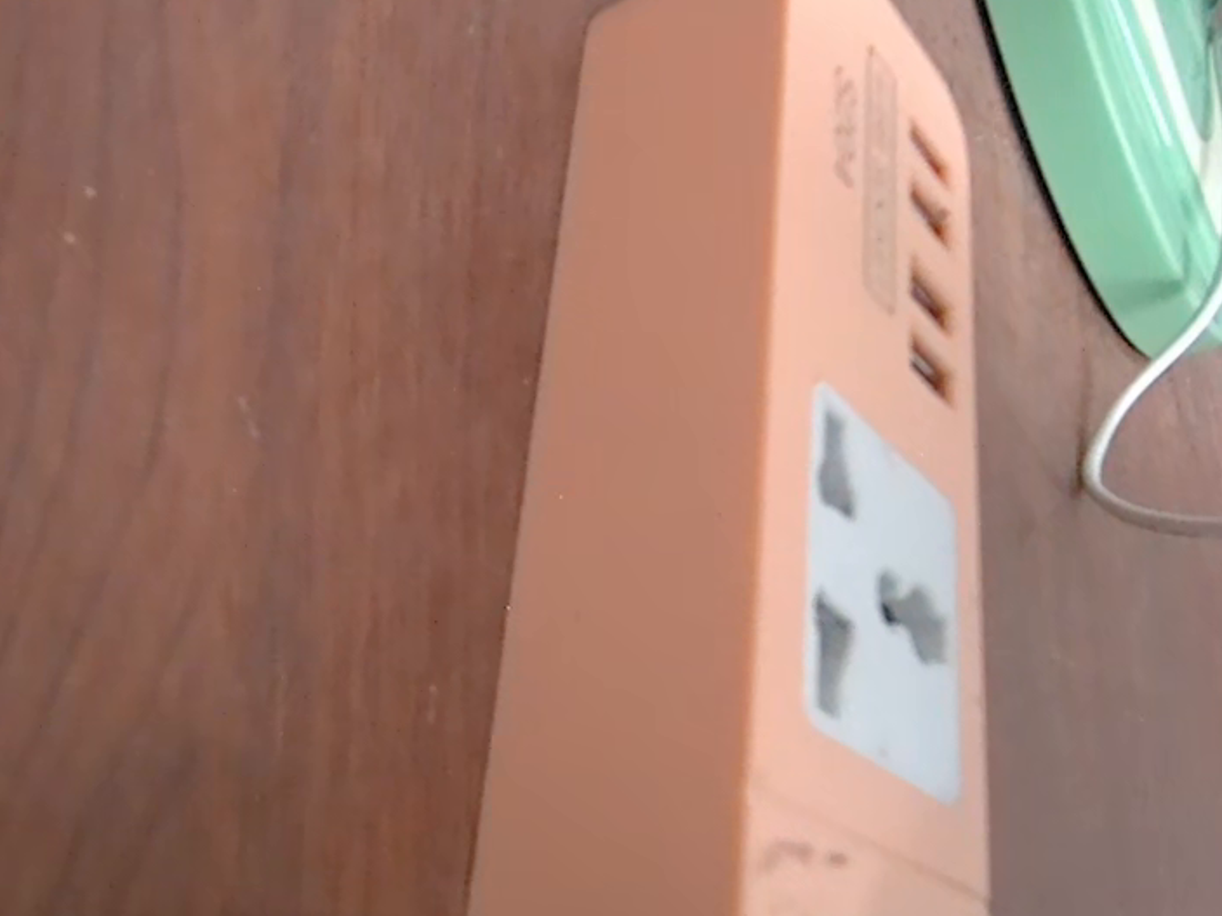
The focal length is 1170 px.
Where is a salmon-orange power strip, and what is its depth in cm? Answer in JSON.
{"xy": [704, 468], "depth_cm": 11.1}
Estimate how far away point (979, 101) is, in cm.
26.4
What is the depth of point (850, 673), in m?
0.110
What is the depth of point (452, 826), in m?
0.110
